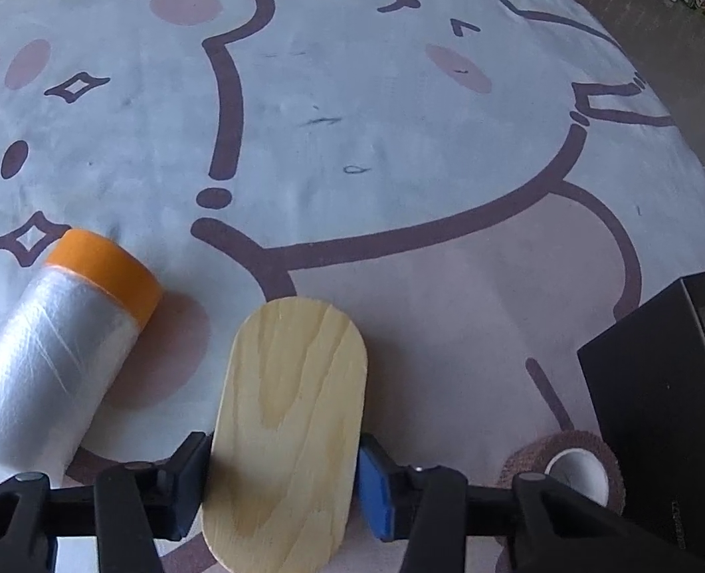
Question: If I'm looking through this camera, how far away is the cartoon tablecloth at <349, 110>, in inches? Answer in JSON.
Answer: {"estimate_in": 9.6}

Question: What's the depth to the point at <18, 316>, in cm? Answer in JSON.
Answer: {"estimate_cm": 13.0}

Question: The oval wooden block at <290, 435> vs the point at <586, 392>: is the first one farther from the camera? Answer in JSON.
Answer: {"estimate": false}

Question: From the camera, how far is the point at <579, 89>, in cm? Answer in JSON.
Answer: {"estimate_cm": 30.3}

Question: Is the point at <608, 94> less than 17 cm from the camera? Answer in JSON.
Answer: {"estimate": false}

